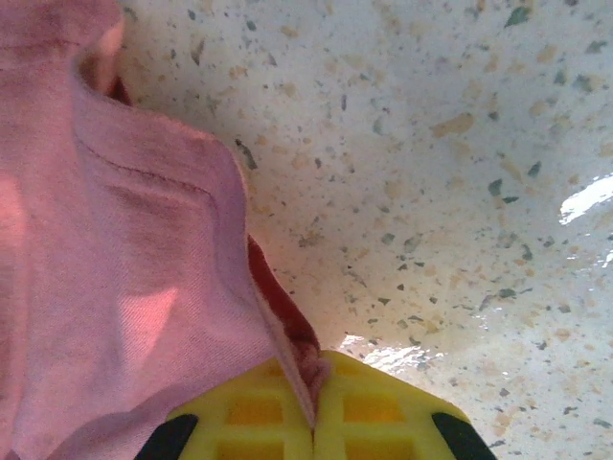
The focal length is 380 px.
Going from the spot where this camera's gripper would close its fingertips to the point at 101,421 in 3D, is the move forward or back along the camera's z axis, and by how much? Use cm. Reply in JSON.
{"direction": "forward", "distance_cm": 4.1}

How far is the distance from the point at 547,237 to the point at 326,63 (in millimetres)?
55

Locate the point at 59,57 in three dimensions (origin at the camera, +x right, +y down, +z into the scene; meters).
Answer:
(-0.058, -0.041, 0.086)

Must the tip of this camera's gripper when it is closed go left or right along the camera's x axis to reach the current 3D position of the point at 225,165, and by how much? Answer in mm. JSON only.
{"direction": "left", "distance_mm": 19}

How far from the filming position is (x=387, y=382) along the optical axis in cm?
7.4

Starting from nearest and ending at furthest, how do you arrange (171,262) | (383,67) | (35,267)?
(383,67) → (171,262) → (35,267)

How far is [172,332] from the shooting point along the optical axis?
10.2cm

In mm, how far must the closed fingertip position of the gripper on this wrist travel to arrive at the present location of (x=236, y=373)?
21

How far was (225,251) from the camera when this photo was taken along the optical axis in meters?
0.086

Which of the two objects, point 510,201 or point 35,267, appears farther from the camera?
point 35,267

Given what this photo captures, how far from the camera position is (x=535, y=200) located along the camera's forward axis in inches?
2.77

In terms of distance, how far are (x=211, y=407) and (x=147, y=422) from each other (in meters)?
0.074

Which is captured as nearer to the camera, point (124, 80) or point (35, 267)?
point (124, 80)

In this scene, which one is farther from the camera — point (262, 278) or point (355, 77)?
point (262, 278)

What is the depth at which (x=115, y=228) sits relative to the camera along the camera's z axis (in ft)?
0.298

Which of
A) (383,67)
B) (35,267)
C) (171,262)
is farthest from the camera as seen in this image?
(35,267)

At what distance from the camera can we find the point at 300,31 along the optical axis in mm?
72

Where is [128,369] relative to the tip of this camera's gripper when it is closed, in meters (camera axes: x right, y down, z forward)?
(-0.055, 0.006, 0.018)

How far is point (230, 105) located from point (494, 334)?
7.9 cm

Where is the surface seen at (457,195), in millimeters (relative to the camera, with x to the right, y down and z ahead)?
(30, -8, 75)

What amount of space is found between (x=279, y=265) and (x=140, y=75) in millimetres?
57

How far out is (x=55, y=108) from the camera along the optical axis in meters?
0.092

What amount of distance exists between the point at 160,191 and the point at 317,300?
0.153ft

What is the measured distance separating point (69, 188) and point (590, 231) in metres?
0.121

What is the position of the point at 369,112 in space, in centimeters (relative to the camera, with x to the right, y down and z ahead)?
(1.2, -2.4, 7.4)

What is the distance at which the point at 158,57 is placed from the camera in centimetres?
8.4

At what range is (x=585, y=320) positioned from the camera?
7.6 centimetres
